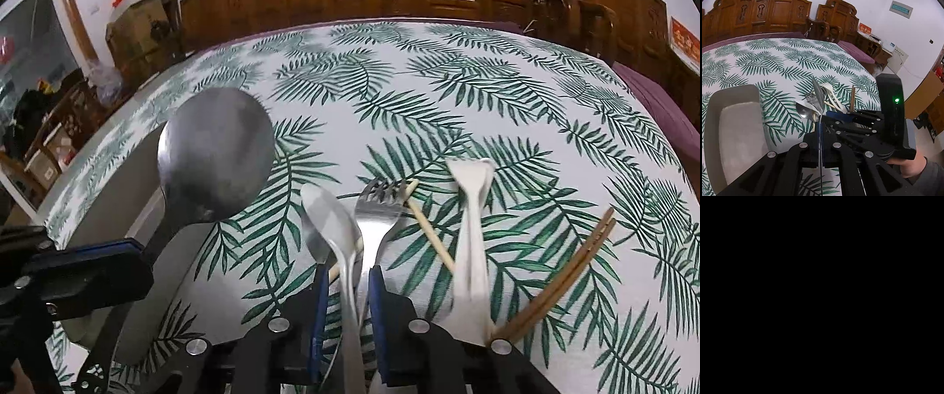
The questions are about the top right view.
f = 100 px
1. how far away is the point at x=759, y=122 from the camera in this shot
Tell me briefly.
The point at x=759, y=122 lies at roughly 17.7 centimetres from the camera.
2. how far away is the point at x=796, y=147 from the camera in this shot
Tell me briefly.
The point at x=796, y=147 lies at roughly 7.5 centimetres from the camera.
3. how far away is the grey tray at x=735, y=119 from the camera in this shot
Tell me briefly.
The grey tray at x=735, y=119 lies at roughly 15.5 centimetres from the camera.
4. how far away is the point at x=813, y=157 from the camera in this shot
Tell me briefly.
The point at x=813, y=157 lies at roughly 6.9 centimetres from the camera.
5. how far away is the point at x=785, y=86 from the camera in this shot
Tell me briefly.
The point at x=785, y=86 lies at roughly 26.8 centimetres from the camera.
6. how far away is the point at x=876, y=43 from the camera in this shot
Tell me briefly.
The point at x=876, y=43 lies at roughly 108.7 centimetres from the camera.
